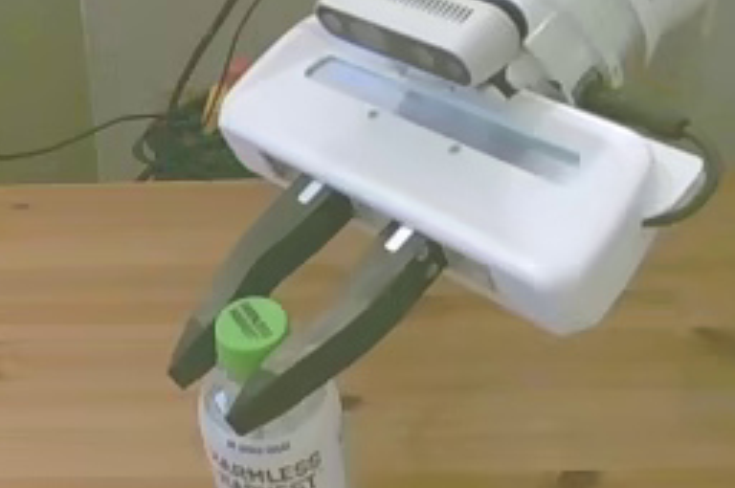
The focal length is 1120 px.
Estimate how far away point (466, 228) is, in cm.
41.4
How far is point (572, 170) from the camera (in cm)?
40.9
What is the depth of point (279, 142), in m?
0.487
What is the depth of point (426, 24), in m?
0.470
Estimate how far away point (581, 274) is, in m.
0.386
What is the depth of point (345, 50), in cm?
50.1
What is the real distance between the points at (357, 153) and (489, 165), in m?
0.058
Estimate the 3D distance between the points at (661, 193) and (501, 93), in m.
0.075
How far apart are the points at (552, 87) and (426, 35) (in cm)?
6.4
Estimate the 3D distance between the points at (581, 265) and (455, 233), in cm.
4.9
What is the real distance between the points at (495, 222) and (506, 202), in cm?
1.0
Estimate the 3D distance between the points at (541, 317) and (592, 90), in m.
0.102
